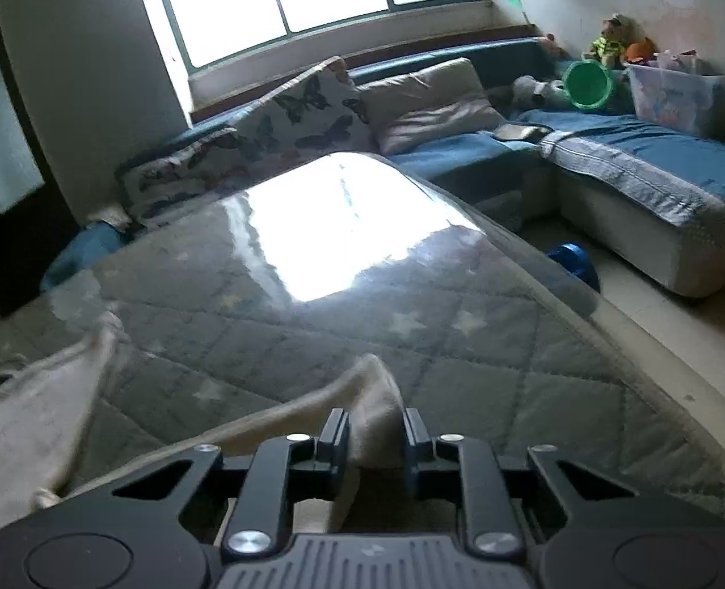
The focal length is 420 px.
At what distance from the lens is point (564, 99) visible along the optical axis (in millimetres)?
1566

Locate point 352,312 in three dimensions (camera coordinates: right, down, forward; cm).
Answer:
(-0.6, 1.1, 25.4)

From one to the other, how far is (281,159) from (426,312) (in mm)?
1562

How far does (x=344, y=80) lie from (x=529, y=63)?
3.200ft

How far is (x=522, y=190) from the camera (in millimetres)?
1384

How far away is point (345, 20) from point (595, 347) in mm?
2712

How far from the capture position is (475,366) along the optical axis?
0.190 m

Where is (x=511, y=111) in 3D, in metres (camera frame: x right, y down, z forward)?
(0.676, -0.852, 1.731)

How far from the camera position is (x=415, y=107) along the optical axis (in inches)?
66.14

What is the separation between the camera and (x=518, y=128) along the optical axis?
1463 mm

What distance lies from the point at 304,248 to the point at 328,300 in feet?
0.305

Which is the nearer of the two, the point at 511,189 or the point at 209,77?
the point at 511,189

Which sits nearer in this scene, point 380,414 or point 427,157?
point 380,414

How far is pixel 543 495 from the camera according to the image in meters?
0.072

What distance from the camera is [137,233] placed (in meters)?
1.523

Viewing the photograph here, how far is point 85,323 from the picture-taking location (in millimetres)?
381

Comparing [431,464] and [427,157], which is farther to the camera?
[427,157]

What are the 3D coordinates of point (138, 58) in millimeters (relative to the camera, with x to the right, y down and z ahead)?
(-1030, -1098, 1522)

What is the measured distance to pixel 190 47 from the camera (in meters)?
2.114

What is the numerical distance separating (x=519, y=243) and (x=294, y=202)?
10.69 inches

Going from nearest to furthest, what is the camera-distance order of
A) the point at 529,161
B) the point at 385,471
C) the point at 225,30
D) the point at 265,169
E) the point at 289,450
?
1. the point at 289,450
2. the point at 385,471
3. the point at 529,161
4. the point at 265,169
5. the point at 225,30

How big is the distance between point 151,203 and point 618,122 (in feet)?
6.223

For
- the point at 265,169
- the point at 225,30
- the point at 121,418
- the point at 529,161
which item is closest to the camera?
the point at 121,418
